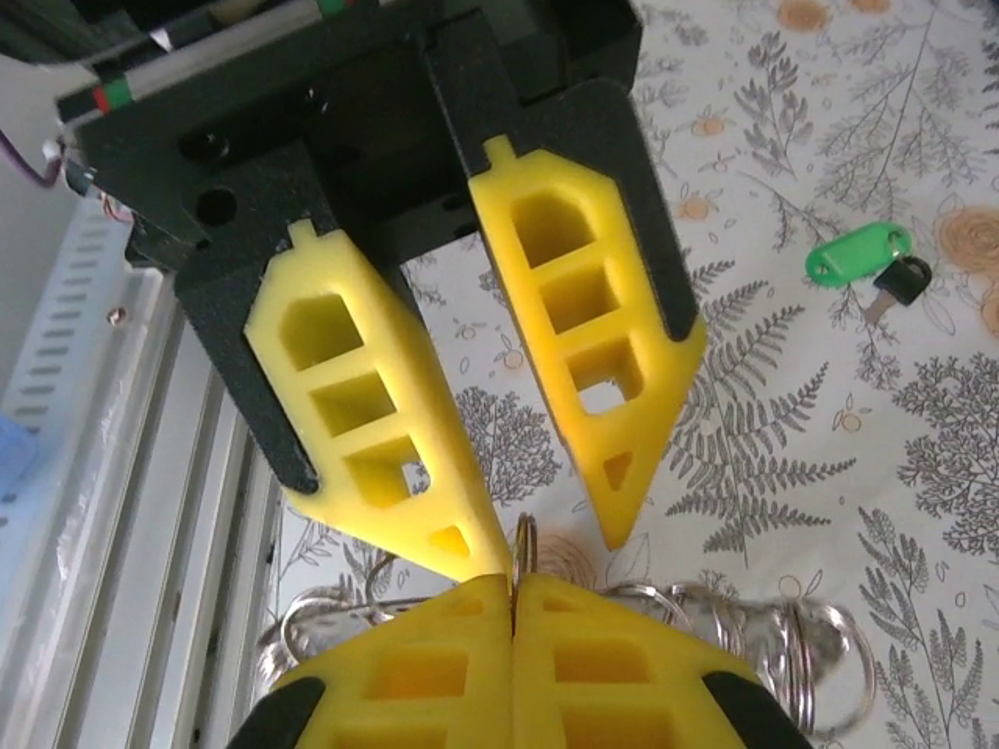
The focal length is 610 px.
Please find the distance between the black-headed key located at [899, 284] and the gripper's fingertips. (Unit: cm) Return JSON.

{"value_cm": 25.9}

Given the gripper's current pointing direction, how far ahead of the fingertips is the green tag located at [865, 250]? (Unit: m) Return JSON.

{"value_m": 0.203}

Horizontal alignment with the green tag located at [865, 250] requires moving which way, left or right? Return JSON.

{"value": "right"}

